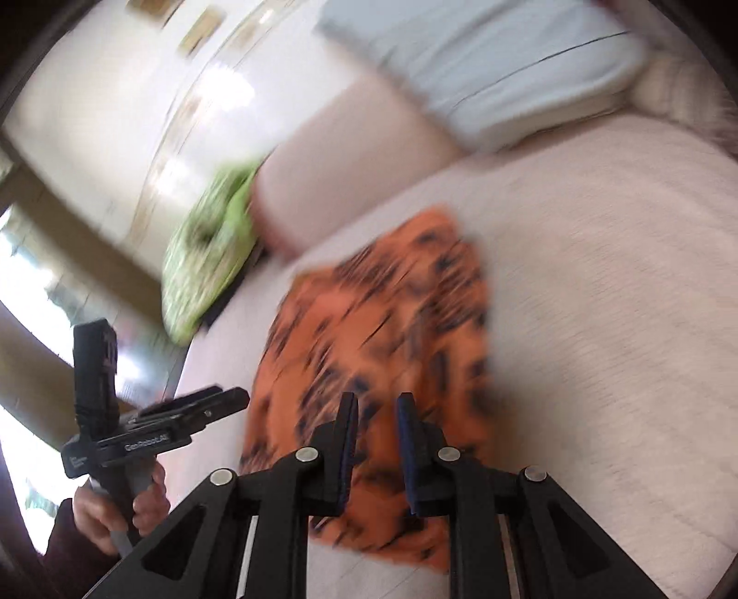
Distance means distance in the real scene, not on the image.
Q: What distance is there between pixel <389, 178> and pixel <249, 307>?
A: It's about 15.4 in.
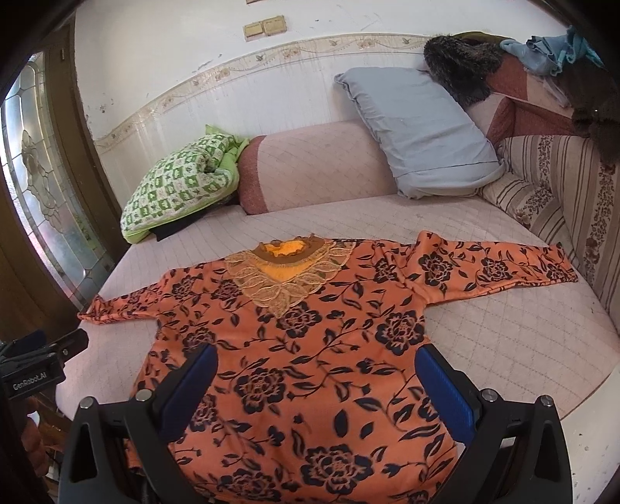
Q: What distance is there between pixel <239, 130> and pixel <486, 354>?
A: It's about 41.2 in.
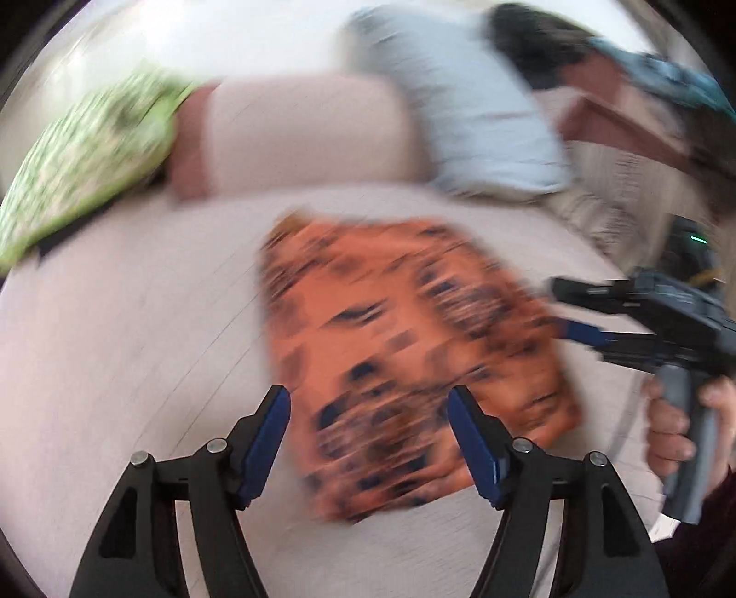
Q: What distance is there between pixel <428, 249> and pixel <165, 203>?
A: It's about 17.5 in.
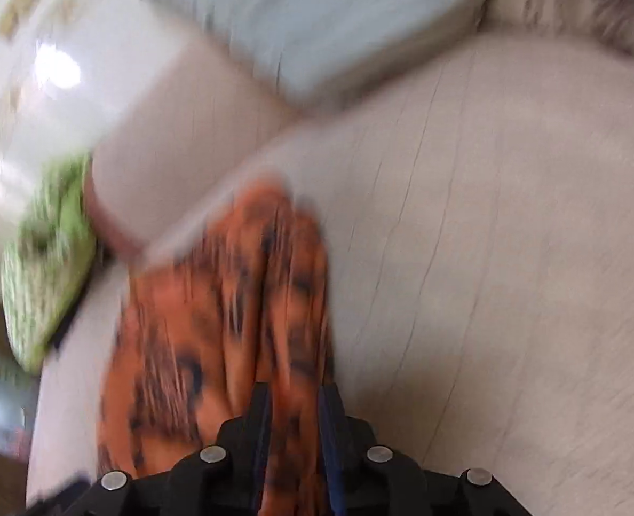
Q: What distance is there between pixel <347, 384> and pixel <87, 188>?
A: It's about 24.9 in.
